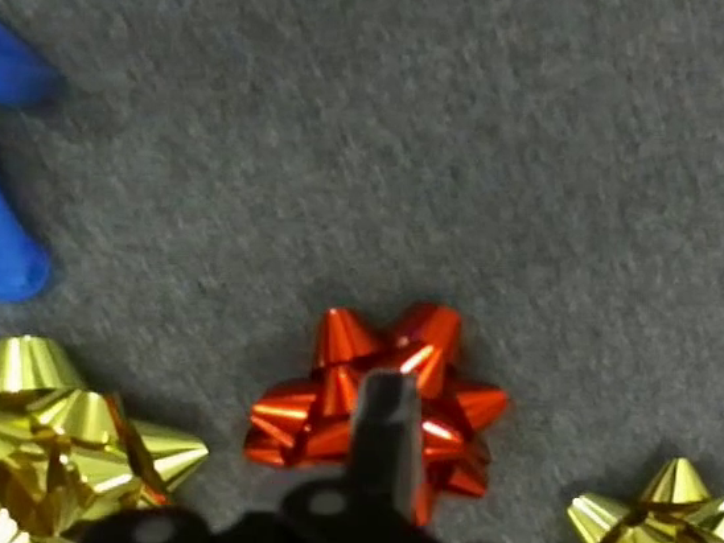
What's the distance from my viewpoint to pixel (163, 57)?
223 mm
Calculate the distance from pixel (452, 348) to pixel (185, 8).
100 mm
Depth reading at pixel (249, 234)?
241 mm
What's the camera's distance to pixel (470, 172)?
235 mm
